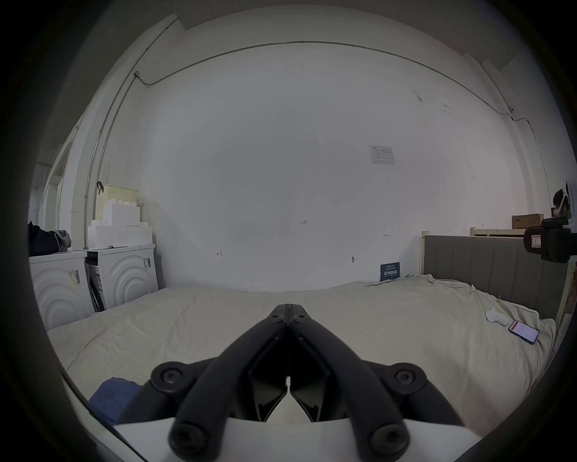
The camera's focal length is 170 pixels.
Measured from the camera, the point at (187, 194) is 48.2 in away.
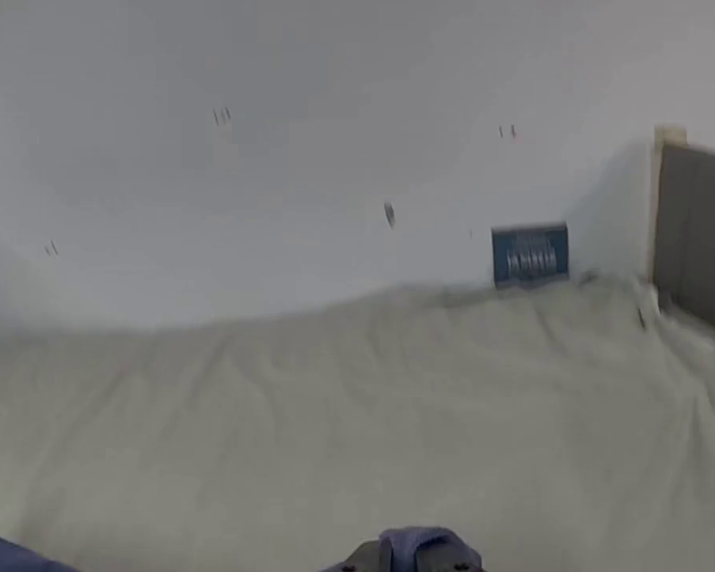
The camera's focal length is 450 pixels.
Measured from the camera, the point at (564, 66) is 32.1 in away.
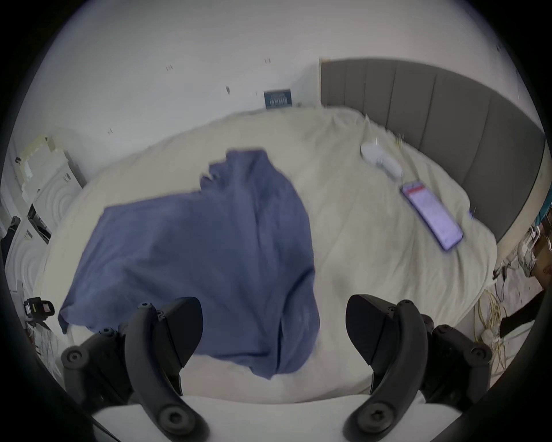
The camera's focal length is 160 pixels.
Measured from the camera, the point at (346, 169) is 12.9 in away.
